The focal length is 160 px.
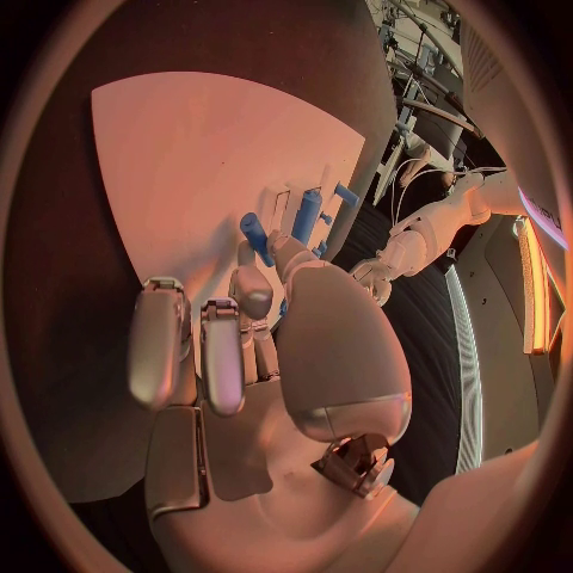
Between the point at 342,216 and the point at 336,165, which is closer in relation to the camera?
the point at 336,165

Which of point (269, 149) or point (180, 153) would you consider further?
point (269, 149)

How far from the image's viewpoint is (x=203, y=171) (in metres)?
0.08

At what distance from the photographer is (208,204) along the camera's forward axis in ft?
0.30

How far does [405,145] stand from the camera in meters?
0.99

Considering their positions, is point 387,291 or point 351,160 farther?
point 387,291

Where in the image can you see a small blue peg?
(254,236)

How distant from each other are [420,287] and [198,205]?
7.513 feet

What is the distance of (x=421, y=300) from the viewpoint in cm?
142.3

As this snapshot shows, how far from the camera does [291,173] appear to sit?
0.14 metres

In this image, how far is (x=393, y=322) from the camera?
3.695 feet

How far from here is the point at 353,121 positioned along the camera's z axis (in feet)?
0.60

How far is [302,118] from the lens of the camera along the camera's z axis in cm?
11.2

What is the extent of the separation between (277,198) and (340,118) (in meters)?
0.14

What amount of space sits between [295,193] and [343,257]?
53.33 inches

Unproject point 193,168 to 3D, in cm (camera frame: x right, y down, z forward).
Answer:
(-4.9, -5.2, 7.2)

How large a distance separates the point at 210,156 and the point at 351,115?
0.721 feet

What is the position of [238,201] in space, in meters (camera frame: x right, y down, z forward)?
(-0.033, -0.051, 0.112)
